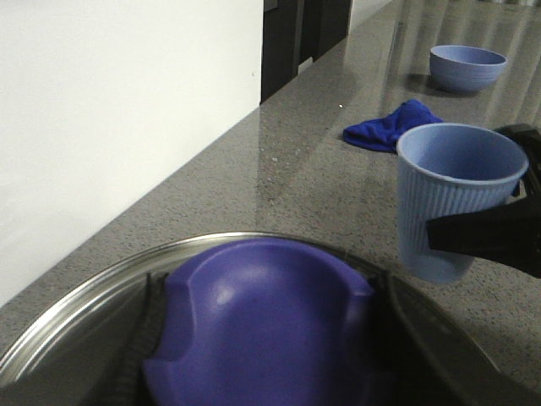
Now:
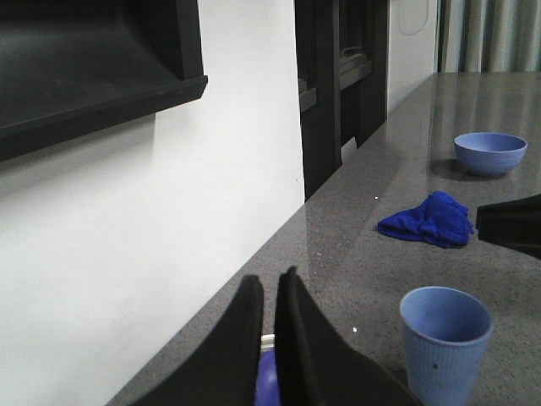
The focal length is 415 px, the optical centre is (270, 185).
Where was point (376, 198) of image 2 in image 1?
[341, 106]
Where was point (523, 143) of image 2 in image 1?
[503, 59]
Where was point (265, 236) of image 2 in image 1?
[210, 136]
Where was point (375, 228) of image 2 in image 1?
[340, 136]
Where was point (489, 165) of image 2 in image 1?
[465, 79]
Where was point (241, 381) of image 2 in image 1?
on the gripper
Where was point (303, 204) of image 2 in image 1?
[258, 106]
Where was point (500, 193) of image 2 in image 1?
[473, 110]
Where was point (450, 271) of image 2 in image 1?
hidden
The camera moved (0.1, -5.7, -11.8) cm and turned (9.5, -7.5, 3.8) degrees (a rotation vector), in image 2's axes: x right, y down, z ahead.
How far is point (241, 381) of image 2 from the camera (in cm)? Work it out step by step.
Match in image 1: it moves with the camera, so can't triangulate
Depth by eye ≈ 6.5 cm
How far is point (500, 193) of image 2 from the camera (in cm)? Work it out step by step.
Match in image 1: (473, 110)
Lens distortion: small
With the camera's turn undone = (473, 110) rotated by (-9.5, 7.5, -3.8) degrees = (537, 161)
Shift in x = 537 - 500 = 37 px
Pixels from centre = 537 - 270 = 267 px
Depth = (focal length · move right - pixels from centre · move ahead) / shift = (415 · 0.1 - 267 · (-11.8)) / 37 = (41.5 - (-3150.6)) / 37 = 3192.1 / 37 = 86.3 cm
